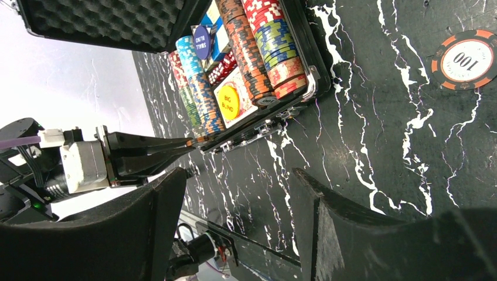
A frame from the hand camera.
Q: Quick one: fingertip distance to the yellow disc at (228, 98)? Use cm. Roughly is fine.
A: Approximately 22 cm
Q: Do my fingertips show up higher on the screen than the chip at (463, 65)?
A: No
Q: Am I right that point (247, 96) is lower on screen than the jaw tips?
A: No
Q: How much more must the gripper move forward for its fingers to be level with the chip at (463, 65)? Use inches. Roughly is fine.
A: Approximately 3 in
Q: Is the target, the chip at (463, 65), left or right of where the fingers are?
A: Right
